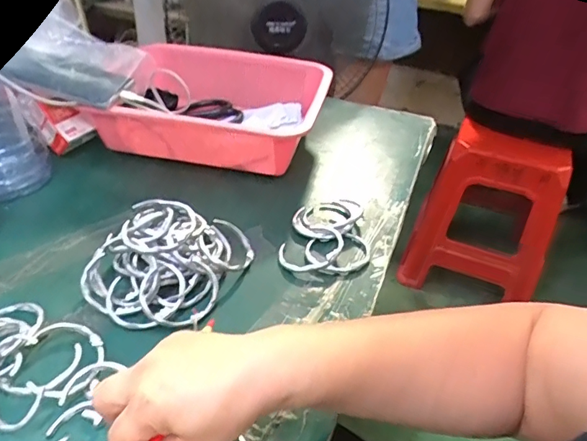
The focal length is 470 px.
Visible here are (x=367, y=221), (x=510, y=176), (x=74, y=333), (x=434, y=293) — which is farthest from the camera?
(x=434, y=293)

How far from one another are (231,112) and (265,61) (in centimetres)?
8.5

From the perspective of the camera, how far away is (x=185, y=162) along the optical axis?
59.2 cm

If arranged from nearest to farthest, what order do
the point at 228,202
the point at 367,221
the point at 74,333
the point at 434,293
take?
the point at 74,333, the point at 367,221, the point at 228,202, the point at 434,293

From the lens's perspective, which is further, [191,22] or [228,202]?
[191,22]

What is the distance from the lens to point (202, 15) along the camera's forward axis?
1.493m

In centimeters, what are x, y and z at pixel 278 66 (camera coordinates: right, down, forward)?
(-2.1, -21.6, 66.0)

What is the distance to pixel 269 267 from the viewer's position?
0.467 metres

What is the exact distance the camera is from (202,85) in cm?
69.4

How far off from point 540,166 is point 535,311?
93.3 cm

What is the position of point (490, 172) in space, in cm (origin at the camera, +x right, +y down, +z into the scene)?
(51.6, -12.7, 122.9)

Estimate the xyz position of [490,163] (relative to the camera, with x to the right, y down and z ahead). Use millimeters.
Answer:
(508, -147, 1210)

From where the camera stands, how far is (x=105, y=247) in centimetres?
42.7

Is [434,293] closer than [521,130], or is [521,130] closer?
[521,130]

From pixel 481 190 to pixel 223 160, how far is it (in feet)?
3.237

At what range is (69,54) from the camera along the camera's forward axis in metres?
0.601

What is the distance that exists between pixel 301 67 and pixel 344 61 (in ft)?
1.291

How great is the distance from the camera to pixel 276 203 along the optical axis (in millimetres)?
590

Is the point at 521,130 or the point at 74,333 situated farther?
the point at 521,130

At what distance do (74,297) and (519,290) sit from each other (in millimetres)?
1310

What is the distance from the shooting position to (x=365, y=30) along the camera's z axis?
841 millimetres

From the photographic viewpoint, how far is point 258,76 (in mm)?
654

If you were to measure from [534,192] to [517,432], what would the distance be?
101.1 cm
